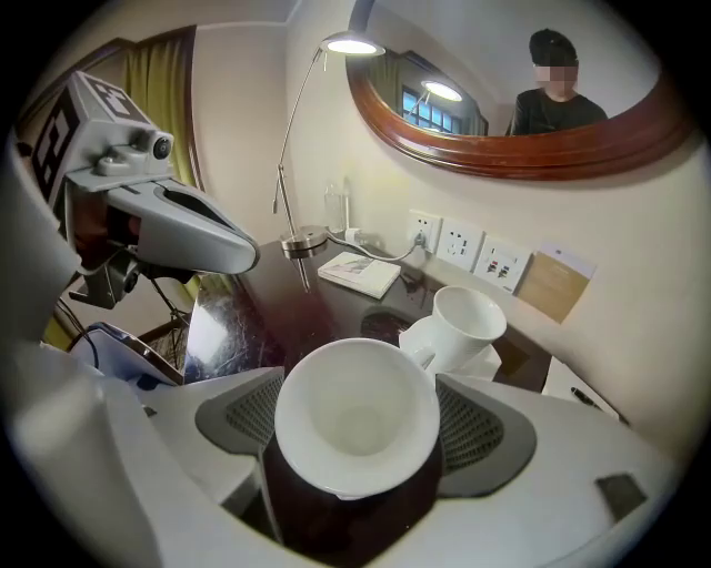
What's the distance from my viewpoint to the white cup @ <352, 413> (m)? 0.097
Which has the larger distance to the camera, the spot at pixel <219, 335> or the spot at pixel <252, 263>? spot at pixel <219, 335>
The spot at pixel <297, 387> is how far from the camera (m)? 0.094
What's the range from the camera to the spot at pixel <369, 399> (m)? 0.100
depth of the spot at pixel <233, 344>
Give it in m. 0.247
